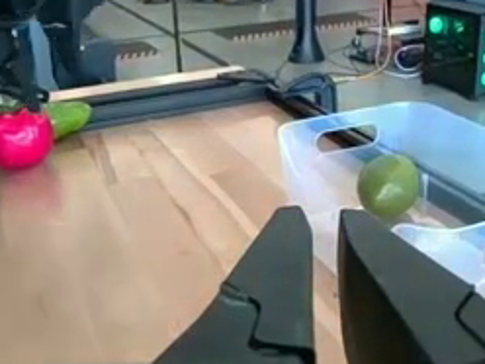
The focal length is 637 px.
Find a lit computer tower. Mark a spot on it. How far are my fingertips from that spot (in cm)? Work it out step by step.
Where the fingertips would meet: pixel (323, 247), depth ≈ 10.9 cm
Lit computer tower: pixel (466, 46), depth ≈ 336.5 cm
Ahead = object depth - fingertip depth = 336.5 - 10.9 = 325.6 cm
Right of the fingertips ≈ 107.7 cm
Down from the fingertips ≈ -51.5 cm
Straight-line distance = √(ahead² + right² + down²) = √(325.6² + 107.7² + (-51.5)²) = 346.8 cm
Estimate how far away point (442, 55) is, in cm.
351.9
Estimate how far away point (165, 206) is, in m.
0.543
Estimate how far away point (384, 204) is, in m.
0.487
